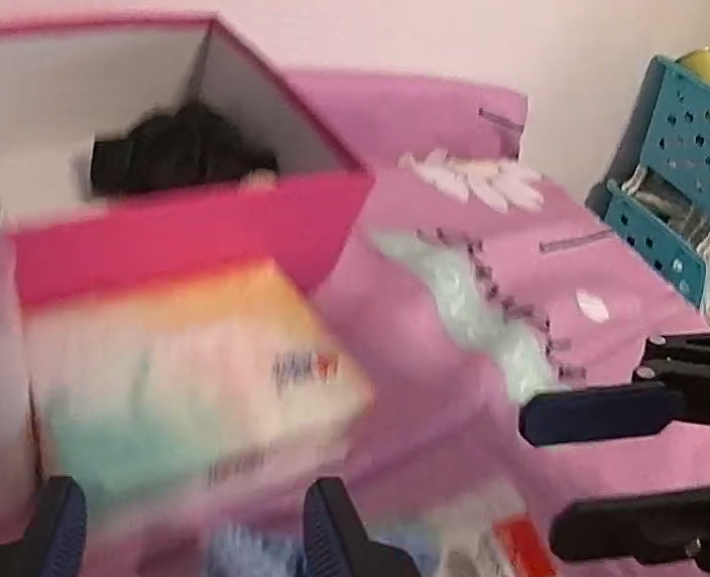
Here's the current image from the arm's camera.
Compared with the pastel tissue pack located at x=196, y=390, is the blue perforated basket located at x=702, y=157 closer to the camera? no
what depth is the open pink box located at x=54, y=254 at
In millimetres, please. Around 202 millimetres.
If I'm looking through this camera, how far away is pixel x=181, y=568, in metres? Pixel x=181, y=568 sits about 0.209 metres away.
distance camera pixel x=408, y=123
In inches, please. Somewhere near 22.0 inches.
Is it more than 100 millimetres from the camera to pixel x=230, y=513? yes
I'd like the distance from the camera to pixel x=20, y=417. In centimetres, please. Maybe 17.4 centimetres.
